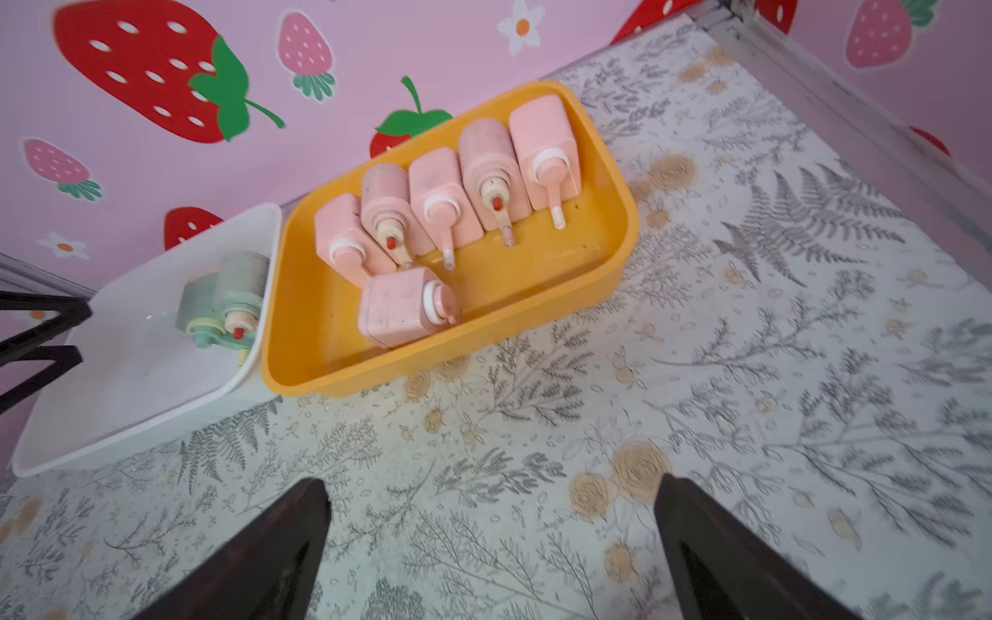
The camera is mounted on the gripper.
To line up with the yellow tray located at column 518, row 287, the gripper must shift right.
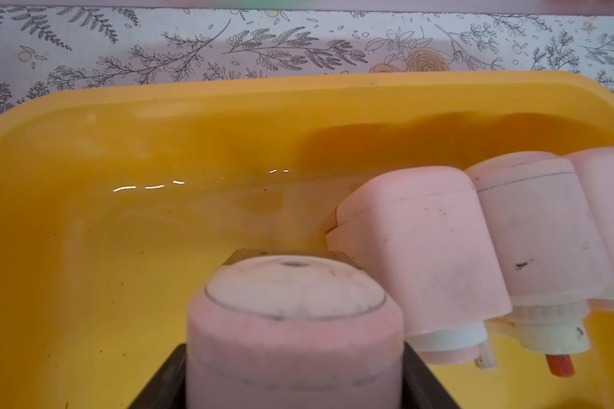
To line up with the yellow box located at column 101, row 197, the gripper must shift left.
